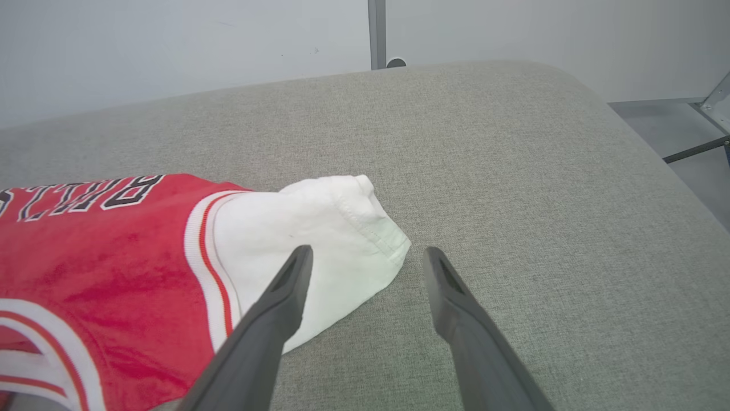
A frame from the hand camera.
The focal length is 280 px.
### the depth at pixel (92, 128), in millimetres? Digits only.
317

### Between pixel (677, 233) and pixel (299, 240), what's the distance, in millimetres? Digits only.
268

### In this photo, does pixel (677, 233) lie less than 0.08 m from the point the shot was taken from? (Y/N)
N

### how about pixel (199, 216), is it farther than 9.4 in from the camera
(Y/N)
N

